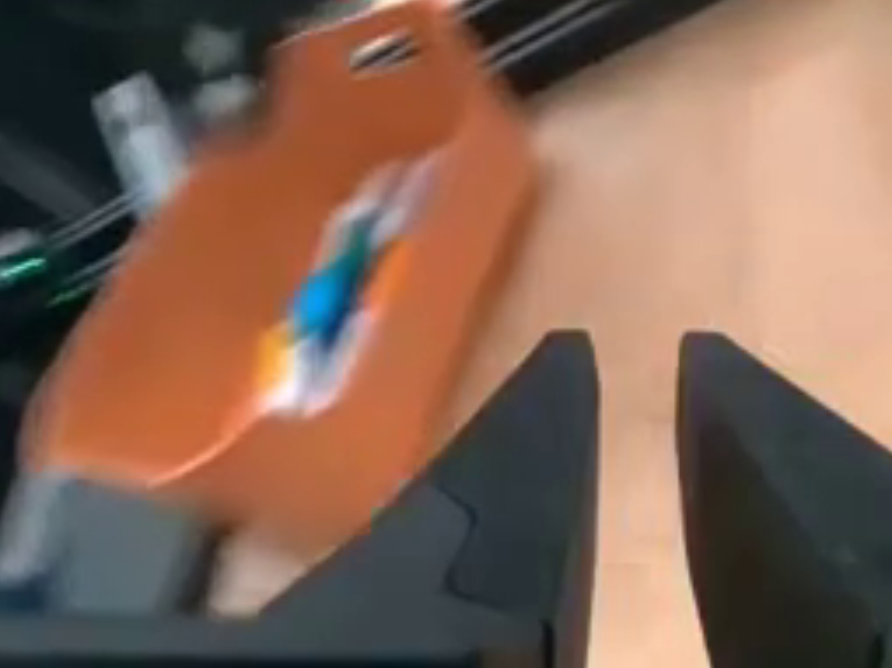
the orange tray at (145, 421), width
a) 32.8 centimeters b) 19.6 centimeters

b) 19.6 centimeters

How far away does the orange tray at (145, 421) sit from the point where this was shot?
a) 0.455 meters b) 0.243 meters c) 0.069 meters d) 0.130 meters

a) 0.455 meters

